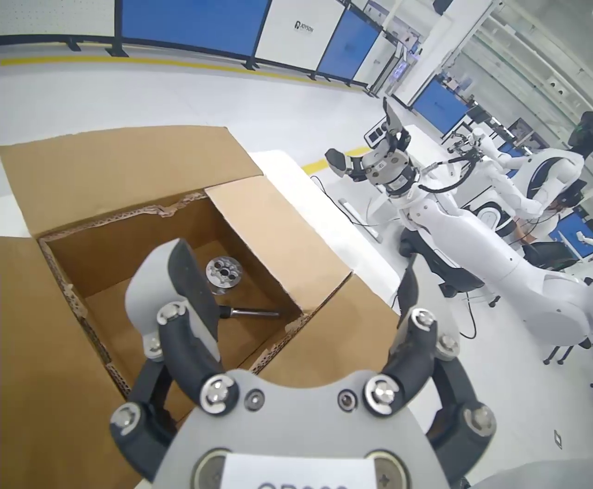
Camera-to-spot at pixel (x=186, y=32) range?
The camera is 188.4cm from the spot at pixel (x=186, y=32).
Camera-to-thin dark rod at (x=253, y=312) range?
The camera is 39.5cm from the thin dark rod at (x=253, y=312).
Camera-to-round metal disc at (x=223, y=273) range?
The camera is 36.0cm from the round metal disc at (x=223, y=273).
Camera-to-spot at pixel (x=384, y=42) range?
The camera is 392.0cm from the spot at pixel (x=384, y=42).
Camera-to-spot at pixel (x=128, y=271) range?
The camera is 32.4cm from the spot at pixel (x=128, y=271).
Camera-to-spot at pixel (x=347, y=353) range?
The camera is 26.5cm from the spot at pixel (x=347, y=353).
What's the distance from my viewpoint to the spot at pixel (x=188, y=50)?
202.9cm from the camera.
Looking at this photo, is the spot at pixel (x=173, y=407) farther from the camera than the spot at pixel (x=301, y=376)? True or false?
true
